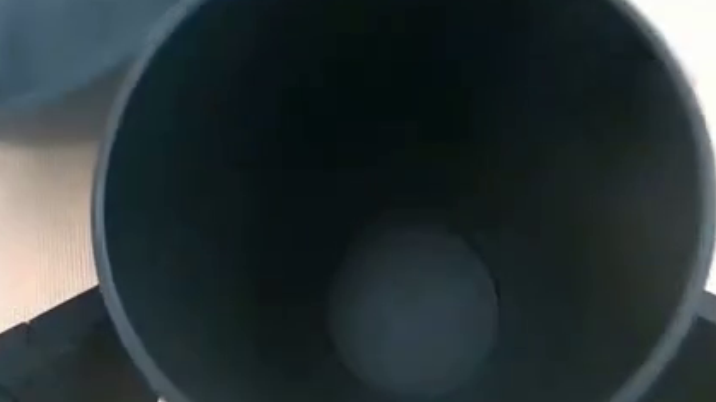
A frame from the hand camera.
Q1. What's the distance to the spot at (120, 214) from the camera position (cm)? Roughly is fine.
A1. 8 cm.

Q2. How far away does the spot at (489, 2) sit from the point where this was shot (cm)? Roughly is fine.
A2. 9 cm.

Q3. How far is the spot at (234, 307) from where the picture was taken (cm)? Roughly is fine.
A3. 11 cm.

Q4. which of the spot at (619, 295) and the spot at (245, 298) does the camera see from farther away
A4. The spot at (245, 298).

Q5. If I'm looking through this camera, how far away is the spot at (465, 173) (cm)? Roughly is fine.
A5. 14 cm.

Q6. i need the depth for the spot at (272, 190)
I need it in cm. Roughly is fine.
A6. 12 cm.

